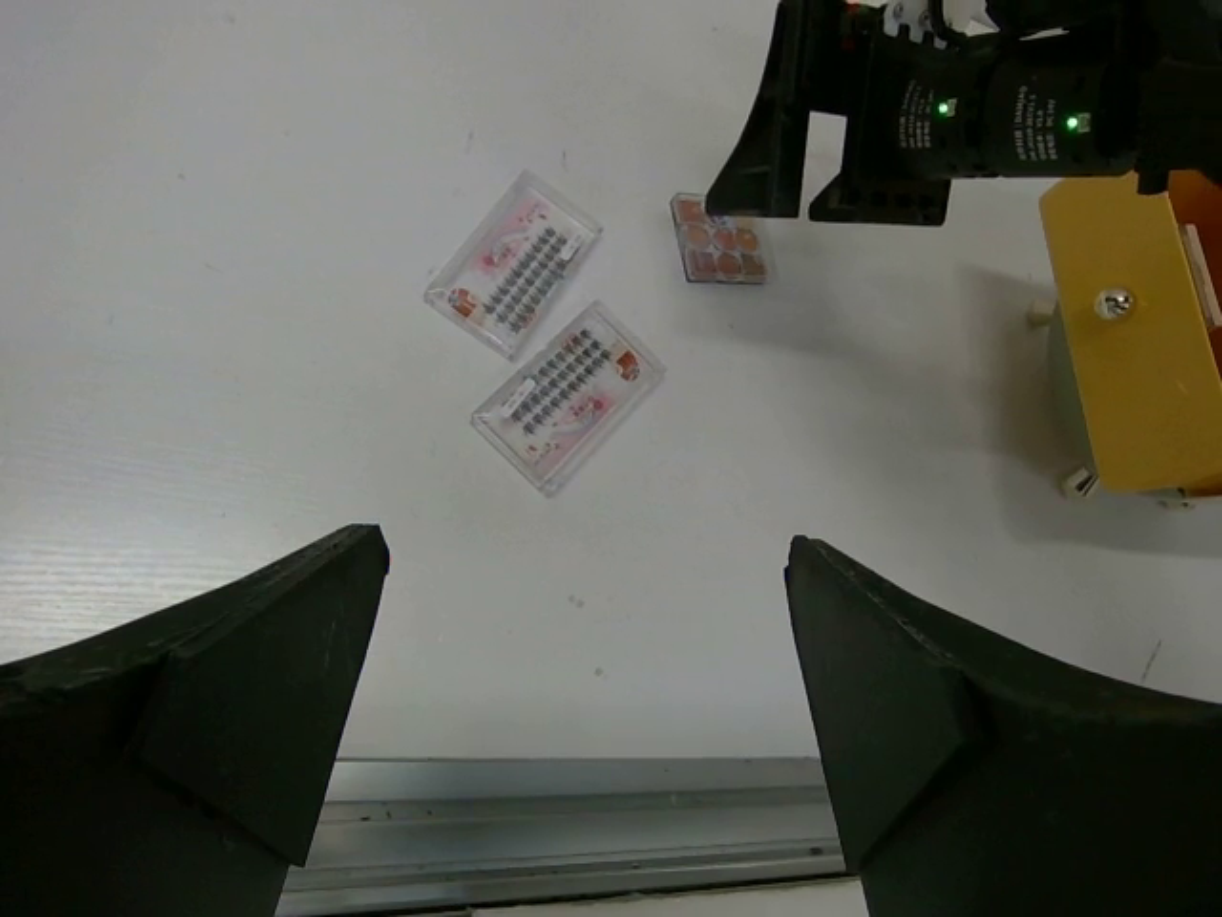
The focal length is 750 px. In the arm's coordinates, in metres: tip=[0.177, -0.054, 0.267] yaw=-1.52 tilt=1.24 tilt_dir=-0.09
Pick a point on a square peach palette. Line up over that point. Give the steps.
Square peach palette: at (722, 249)
Spot straight below the gripper: (402, 654)
Offset right in the picture ~ 0.193 m
Offset up in the picture ~ 0.287 m
Picture right, in the arm's axes = (cos(yaw), sin(yaw)) = (cos(-1.52), sin(-1.52)) = (0.051, -0.999)
Picture up, in the arm's axes = (-sin(yaw), cos(yaw)) = (0.999, 0.051)
Move = offset right * picture right + offset up * picture up = 0.193 * (0.051, -0.999) + 0.287 * (0.999, 0.051) = (0.297, -0.178) m
New position = tip + move = (0.177, -0.054) + (0.297, -0.178) = (0.474, -0.232) m
Distance to move = sqrt(0.297**2 + (-0.178)**2) = 0.346 m
Lined up already (within 0.02 m)? 0.346 >= 0.02, so no
